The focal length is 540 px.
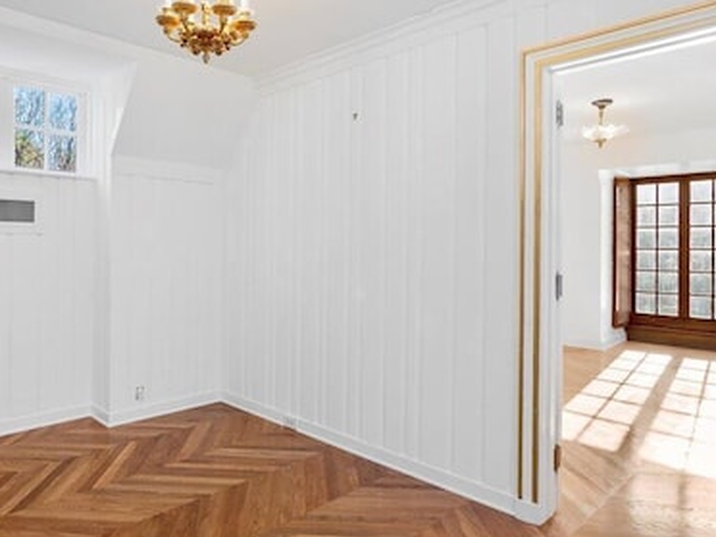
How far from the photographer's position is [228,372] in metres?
4.66

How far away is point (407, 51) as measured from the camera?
134 inches

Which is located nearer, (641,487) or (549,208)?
(549,208)

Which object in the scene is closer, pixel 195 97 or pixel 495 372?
pixel 495 372

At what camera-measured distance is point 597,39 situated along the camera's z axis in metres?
2.76

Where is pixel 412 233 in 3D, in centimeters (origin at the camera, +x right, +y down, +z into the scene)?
(31, -22, 342)

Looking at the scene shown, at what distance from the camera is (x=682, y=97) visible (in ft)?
18.3

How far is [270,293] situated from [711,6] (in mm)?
3085

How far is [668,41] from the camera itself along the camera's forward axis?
103 inches

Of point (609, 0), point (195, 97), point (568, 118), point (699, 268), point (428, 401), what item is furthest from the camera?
point (699, 268)

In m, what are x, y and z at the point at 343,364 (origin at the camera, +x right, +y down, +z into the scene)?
(-0.13, 0.66, 3.85)

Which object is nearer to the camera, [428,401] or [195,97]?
[428,401]

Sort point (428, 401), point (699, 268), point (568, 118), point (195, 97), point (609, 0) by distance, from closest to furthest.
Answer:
point (609, 0) < point (428, 401) < point (195, 97) < point (568, 118) < point (699, 268)

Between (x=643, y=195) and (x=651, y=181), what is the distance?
0.70ft

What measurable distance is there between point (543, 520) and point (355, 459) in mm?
1149

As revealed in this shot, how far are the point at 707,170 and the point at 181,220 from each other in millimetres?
7030

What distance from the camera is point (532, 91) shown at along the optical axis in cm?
295

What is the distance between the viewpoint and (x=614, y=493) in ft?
11.3

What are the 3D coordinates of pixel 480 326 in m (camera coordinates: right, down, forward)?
(0.64, 0.31, 3.17)

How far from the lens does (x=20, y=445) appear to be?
3.39 meters

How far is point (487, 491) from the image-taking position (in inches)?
124

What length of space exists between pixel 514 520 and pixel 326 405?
140cm

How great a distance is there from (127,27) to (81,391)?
2743mm
